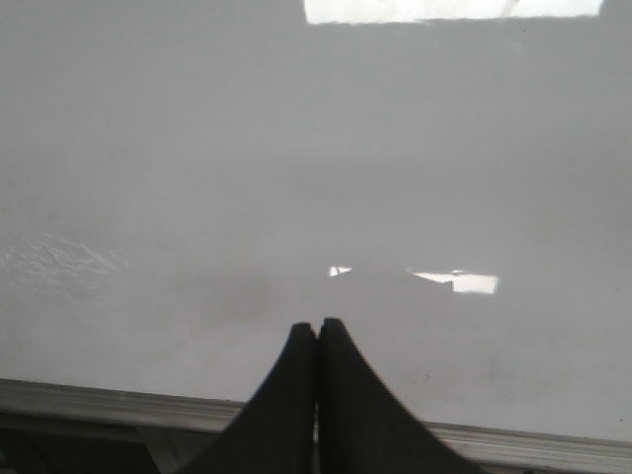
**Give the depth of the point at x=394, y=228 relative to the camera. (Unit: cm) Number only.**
27.6

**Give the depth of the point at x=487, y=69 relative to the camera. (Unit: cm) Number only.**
26.4

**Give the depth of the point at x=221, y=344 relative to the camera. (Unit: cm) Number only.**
29.3

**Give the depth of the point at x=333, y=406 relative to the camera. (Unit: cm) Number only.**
7.9

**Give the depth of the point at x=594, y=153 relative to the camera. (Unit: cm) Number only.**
25.9

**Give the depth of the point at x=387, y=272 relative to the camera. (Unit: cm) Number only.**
27.7

